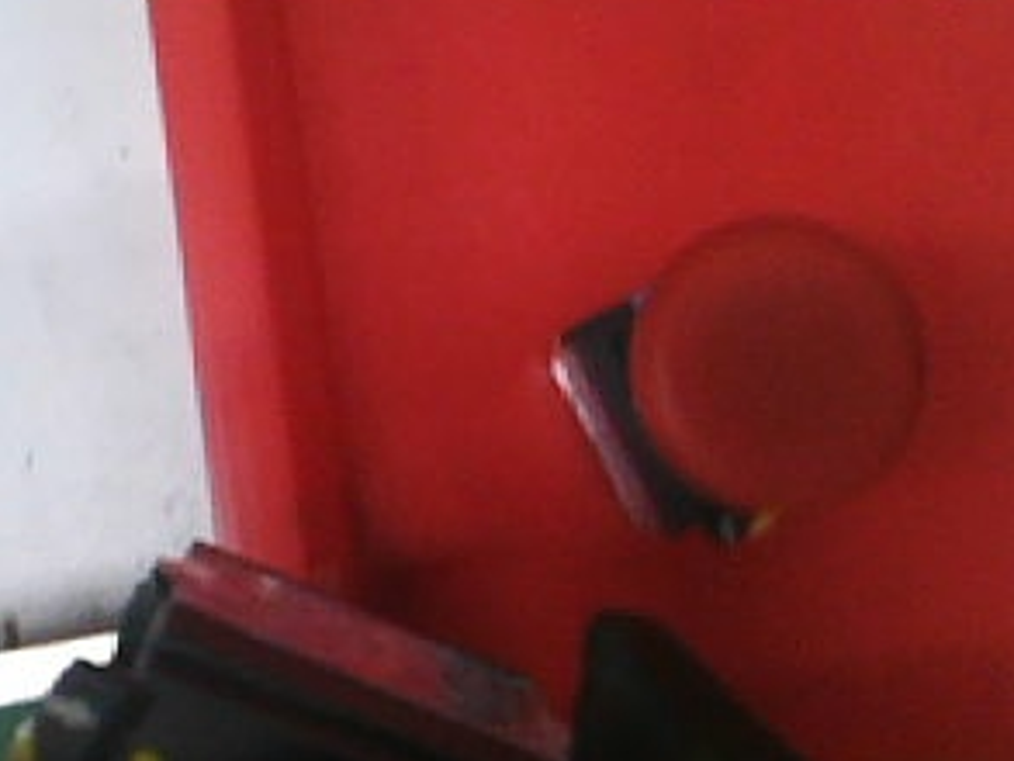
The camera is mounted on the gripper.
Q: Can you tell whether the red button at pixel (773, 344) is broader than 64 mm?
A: no
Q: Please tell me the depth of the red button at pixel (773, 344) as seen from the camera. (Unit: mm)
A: 222 mm, roughly.
